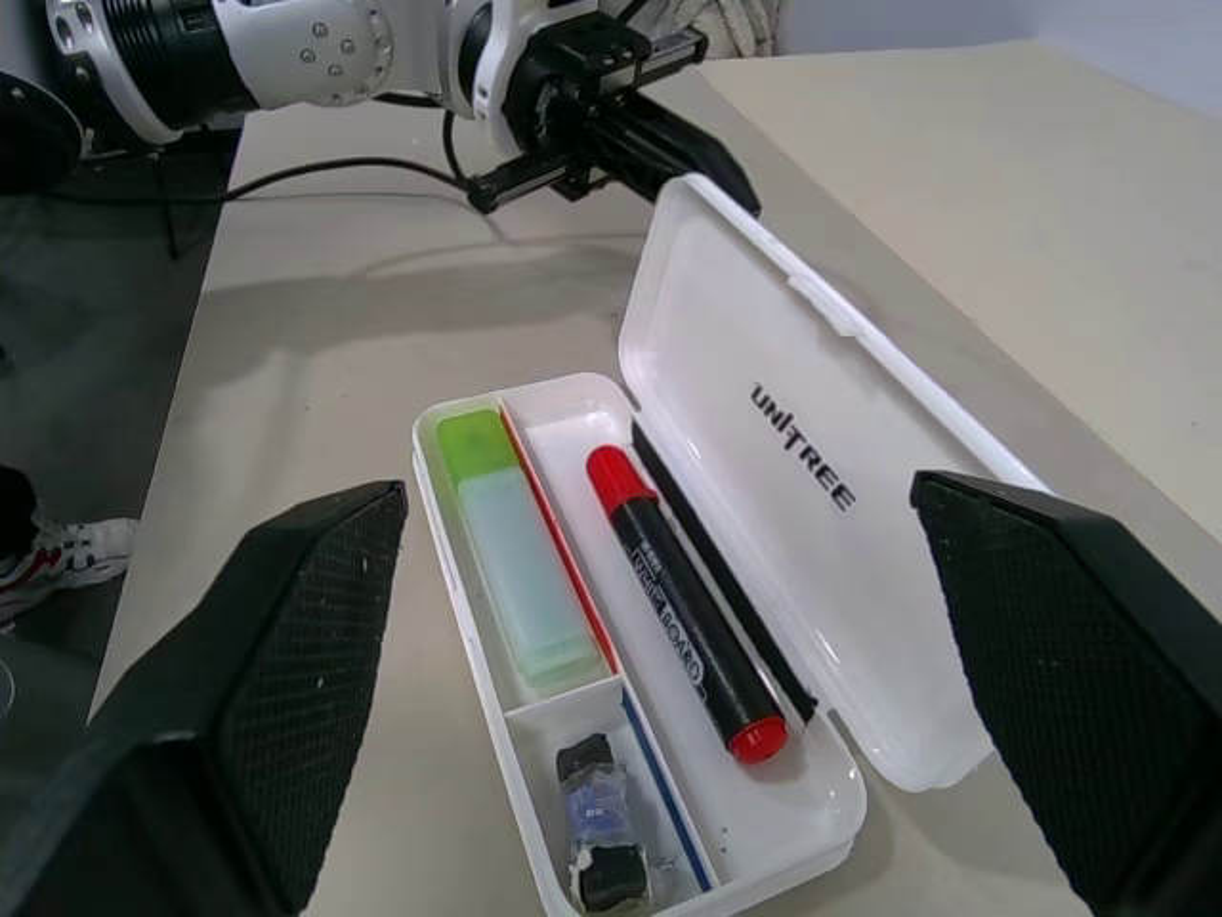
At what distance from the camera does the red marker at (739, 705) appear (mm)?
approx. 212 mm

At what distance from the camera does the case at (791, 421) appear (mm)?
approx. 231 mm

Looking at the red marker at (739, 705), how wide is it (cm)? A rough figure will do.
approx. 2 cm

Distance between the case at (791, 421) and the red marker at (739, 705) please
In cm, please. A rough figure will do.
approx. 9 cm

